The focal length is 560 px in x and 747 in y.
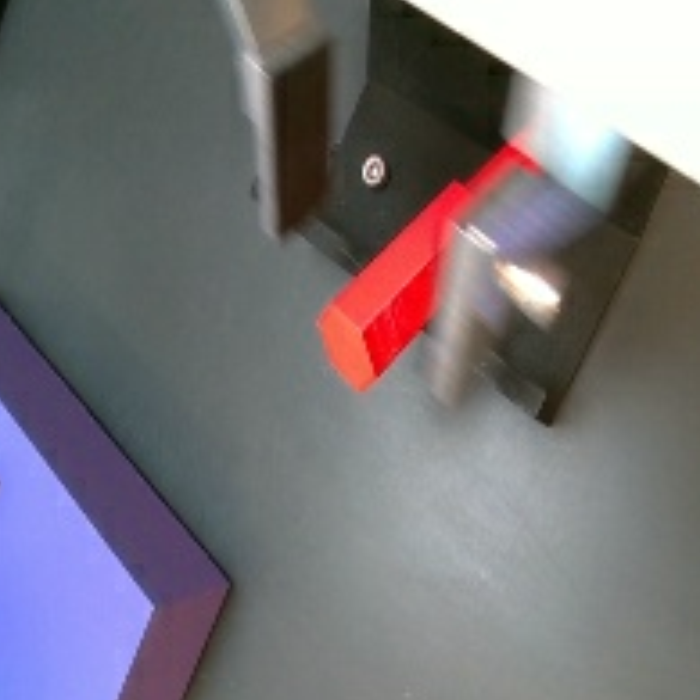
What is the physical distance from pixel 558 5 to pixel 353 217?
0.571ft

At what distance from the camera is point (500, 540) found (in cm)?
21.0

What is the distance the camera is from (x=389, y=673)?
0.222m

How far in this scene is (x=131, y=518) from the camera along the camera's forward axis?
24.2cm

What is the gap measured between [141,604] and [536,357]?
163 mm

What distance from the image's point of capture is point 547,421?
20.1 cm

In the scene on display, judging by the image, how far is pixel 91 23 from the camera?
33.4cm

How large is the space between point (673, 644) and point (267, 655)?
0.521ft

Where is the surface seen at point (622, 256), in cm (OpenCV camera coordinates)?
(9.5, -2.4, 19.8)

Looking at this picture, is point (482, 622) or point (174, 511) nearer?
point (482, 622)

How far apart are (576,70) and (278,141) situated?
0.108 m

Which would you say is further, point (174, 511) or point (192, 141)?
point (192, 141)

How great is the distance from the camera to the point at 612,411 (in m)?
0.200

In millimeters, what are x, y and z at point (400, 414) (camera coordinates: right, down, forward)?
(21, 20, 232)

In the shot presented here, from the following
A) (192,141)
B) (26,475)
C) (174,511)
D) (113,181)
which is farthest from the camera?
(113,181)

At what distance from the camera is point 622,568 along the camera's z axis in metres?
0.193

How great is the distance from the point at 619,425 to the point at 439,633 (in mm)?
88

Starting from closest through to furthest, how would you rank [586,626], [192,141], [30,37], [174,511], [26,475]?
[586,626], [26,475], [174,511], [192,141], [30,37]

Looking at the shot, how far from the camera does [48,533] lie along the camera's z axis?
0.232 m

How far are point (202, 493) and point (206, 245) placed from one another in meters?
0.092

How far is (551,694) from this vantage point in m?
0.197

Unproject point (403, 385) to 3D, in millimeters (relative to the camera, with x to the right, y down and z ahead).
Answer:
(22, 11, 232)

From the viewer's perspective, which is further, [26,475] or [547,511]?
[26,475]
